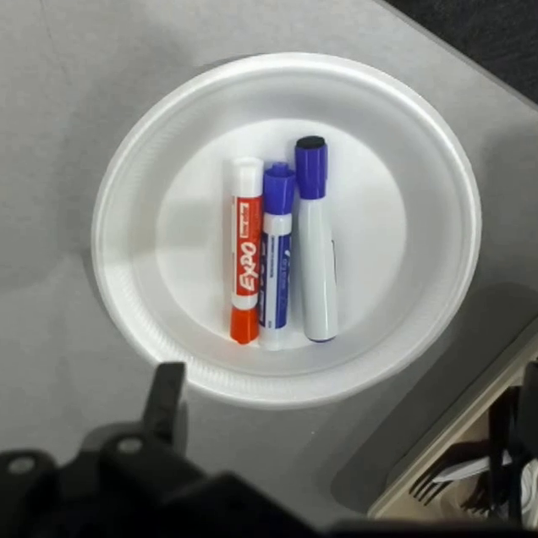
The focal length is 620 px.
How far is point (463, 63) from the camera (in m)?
0.333
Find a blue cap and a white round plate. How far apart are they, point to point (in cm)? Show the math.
Blue cap: at (313, 143), depth ≈ 34.2 cm
White round plate: at (271, 99), depth ≈ 33.5 cm
Difference across the image ≈ 3.2 cm
Depth difference = 34.2 - 33.5 = 0.7 cm
Distance = √(difference across the image² + depth difference²) = √(3.2² + 0.7²) = 3.3 cm
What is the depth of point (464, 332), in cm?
42.0
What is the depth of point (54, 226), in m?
0.378
